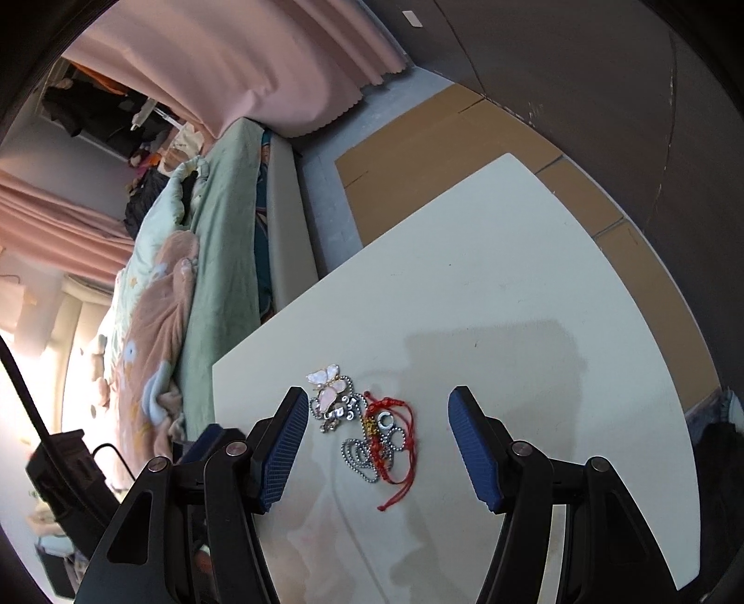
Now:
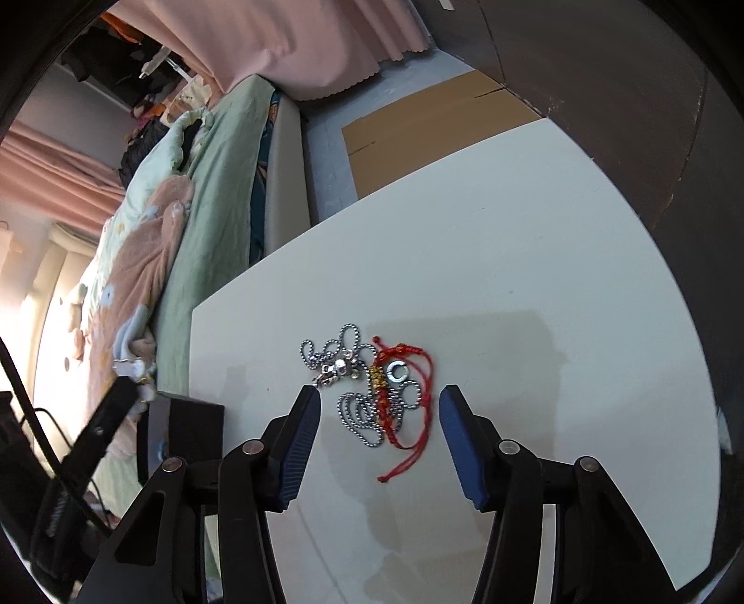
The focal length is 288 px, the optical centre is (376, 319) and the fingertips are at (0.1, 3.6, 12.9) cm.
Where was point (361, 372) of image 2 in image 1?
[358, 418]
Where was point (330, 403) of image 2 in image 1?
[335, 447]
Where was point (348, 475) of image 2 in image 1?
[354, 506]
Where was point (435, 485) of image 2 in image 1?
[424, 513]
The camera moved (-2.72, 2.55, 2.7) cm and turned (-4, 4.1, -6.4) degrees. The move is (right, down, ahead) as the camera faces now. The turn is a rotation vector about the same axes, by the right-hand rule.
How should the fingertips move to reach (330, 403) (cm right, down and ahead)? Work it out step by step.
Same point in image 1: (335, 447)
Lens distortion: too large to triangulate
Depth ≈ 18.7 cm
Right of the camera ≈ -3.1 cm
Down from the camera ≈ 5.7 cm
Offset = (right, down, depth) − fingertips = (-3.1, 5.7, 18.7) − (0.1, 3.6, 12.9) = (-3.2, 2.1, 5.8) cm
Would the fingertips close on that exact spot? no
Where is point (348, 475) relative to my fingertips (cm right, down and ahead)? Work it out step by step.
Same point in image 1: (354, 506)
Lens distortion: too large to triangulate
Depth ≈ 16.6 cm
Right of the camera ≈ -1.8 cm
Down from the camera ≈ 10.1 cm
Offset = (right, down, depth) − fingertips = (-1.8, 10.1, 16.6) − (0.1, 3.6, 12.9) = (-1.9, 6.5, 3.7) cm
Would the fingertips close on that exact spot? no
